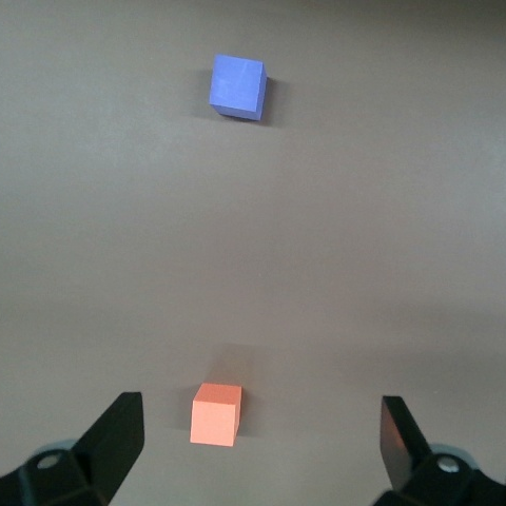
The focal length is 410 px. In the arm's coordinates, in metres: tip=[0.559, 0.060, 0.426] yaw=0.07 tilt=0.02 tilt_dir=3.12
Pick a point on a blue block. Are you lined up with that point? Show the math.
Blue block: at (239, 78)
Spot straight below the gripper: (288, 261)
Gap right in the image ≈ -0.055 m
Gap up in the image ≈ 0.238 m
Image right, in the arm's axes = (cos(yaw), sin(yaw)) = (cos(0.07), sin(0.07)) = (0.998, 0.070)
Image up, in the arm's axes = (-sin(yaw), cos(yaw)) = (-0.070, 0.998)
Move = gap right × image right + gap up × image up = -0.055 × (0.998, 0.070) + 0.238 × (-0.070, 0.998) = (-0.072, 0.234) m
New position = tip + move = (0.559, 0.060) + (-0.072, 0.234) = (0.487, 0.294) m
Distance to move = √((-0.072)² + 0.234²) = 0.245 m
Lined up (within 0.02 m)? 0.245 ≥ 0.02, so no
